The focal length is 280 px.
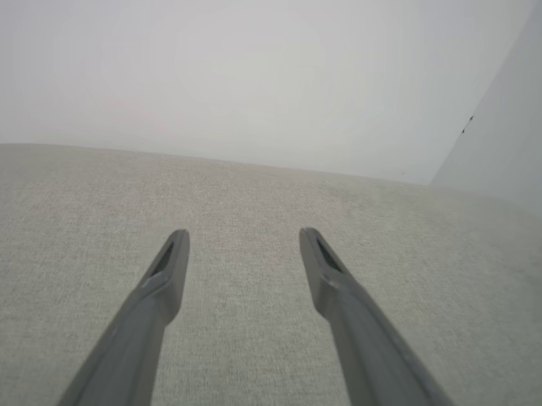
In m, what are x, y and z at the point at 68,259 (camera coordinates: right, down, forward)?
(-0.170, 0.048, 0.217)

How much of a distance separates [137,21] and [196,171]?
11.61 inches

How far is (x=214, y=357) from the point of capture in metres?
0.187

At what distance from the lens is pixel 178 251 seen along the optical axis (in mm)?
88

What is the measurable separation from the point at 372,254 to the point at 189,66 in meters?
0.448

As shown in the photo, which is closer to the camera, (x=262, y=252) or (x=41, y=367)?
(x=41, y=367)

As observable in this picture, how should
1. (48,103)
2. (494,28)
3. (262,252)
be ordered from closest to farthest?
(262,252)
(48,103)
(494,28)

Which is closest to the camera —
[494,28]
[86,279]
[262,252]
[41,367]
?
[41,367]

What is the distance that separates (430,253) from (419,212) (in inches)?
4.03

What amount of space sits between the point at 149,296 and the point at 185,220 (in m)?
0.224

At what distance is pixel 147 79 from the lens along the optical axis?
490mm

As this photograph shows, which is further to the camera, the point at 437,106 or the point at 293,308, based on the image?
the point at 437,106

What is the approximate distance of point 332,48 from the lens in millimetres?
551

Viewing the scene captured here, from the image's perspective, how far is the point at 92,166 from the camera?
347 millimetres

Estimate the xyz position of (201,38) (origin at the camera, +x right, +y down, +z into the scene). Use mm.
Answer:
(-125, -298, 479)

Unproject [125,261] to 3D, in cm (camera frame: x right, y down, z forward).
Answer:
(-12.5, 5.1, 22.9)

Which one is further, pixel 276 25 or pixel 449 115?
pixel 449 115

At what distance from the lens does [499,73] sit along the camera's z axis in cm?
69.1

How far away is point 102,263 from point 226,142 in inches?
16.64

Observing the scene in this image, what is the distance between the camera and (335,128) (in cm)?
65.3

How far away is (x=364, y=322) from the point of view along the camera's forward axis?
70mm

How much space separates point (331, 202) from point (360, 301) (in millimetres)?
320

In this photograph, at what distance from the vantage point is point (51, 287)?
0.640 feet
